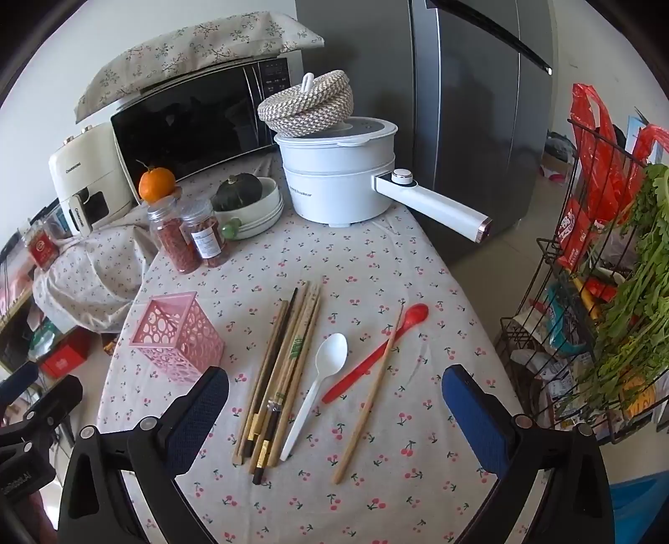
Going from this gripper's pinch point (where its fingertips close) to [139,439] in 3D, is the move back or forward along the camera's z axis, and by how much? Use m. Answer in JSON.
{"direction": "back", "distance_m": 0.079}

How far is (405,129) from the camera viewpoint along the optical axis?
49.2 cm

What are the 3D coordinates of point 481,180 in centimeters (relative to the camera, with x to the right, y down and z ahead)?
(41.8, -32.7, 60.3)

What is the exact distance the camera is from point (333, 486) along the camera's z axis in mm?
201

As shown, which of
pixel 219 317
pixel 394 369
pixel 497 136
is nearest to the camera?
pixel 394 369

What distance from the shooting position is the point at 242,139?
0.528 meters

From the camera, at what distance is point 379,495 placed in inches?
7.41

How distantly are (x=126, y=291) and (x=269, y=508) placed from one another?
27.61 inches

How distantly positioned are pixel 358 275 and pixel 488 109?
0.568 metres

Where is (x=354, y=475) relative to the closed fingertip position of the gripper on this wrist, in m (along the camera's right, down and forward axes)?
(0.017, 0.141, 0.078)

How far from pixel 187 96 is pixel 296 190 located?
368 millimetres

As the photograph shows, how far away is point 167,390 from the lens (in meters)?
0.281

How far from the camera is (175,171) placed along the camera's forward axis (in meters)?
0.482

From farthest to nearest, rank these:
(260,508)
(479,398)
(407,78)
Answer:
(407,78)
(260,508)
(479,398)

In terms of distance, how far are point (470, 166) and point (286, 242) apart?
0.499 meters

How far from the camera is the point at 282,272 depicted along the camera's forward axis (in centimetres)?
41.9

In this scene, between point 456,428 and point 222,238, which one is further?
point 222,238

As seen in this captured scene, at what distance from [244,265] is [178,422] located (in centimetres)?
40.4

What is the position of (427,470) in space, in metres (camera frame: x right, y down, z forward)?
(0.089, 0.173, 0.198)

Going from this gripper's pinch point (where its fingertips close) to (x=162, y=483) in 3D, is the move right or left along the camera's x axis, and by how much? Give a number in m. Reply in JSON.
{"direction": "left", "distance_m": 0.044}

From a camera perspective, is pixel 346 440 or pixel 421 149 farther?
pixel 421 149

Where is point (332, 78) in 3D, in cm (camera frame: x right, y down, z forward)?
(-0.6, -33.9, 30.0)

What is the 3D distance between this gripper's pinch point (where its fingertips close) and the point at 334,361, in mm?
168

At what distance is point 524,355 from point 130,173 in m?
0.881

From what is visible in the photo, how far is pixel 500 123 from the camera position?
496 millimetres

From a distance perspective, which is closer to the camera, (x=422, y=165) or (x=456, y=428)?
(x=456, y=428)

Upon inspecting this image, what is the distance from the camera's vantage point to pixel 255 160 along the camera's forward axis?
2.013ft
